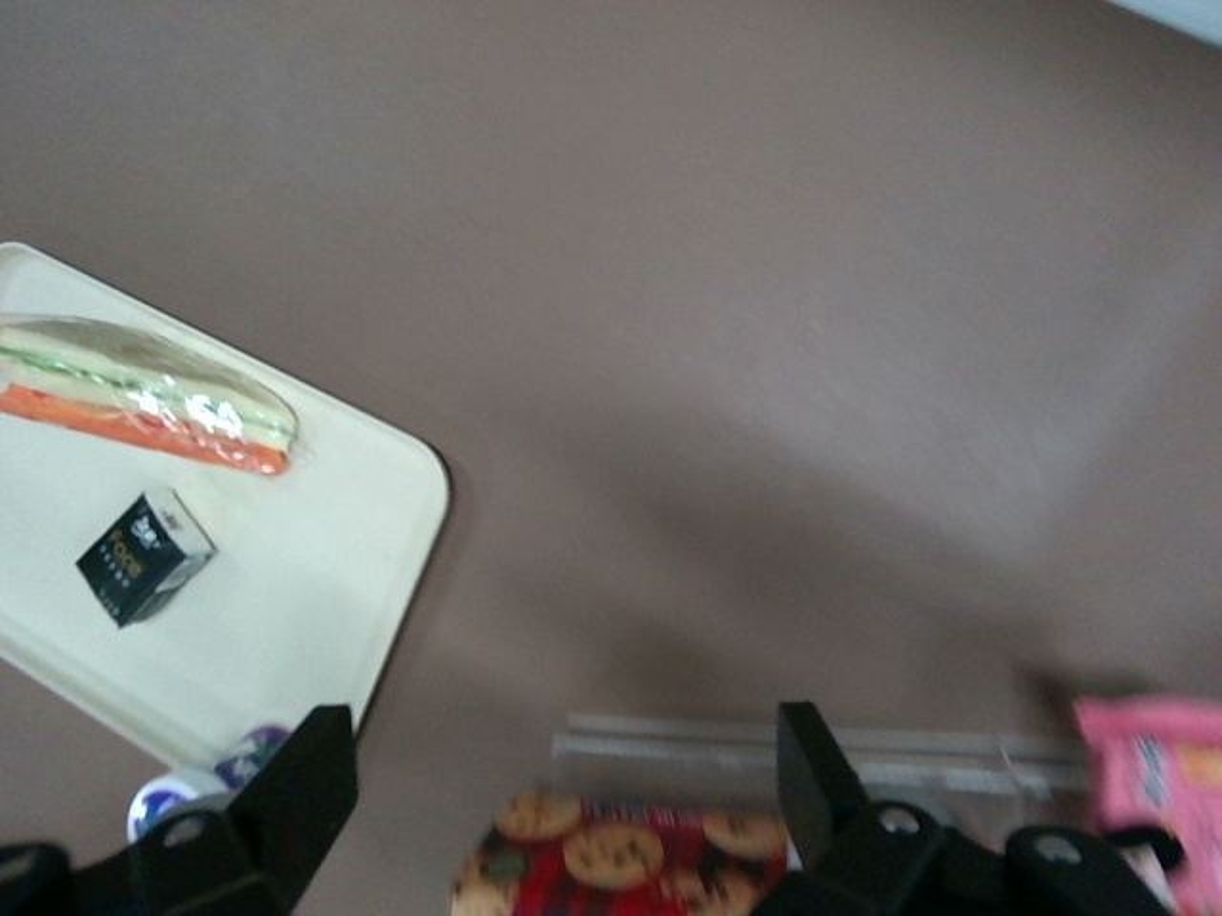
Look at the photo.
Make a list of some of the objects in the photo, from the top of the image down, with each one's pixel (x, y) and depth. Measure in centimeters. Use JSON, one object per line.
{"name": "wrapped sandwich", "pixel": [102, 378], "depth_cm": 41.1}
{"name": "small black box", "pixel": [151, 552], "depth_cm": 46.2}
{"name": "white tray", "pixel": [302, 605], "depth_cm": 46.0}
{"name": "pink snack bag", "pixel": [1158, 760], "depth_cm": 29.4}
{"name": "white and purple bottle", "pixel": [199, 787], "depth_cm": 38.8}
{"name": "red cookie package", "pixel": [545, 853], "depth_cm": 33.8}

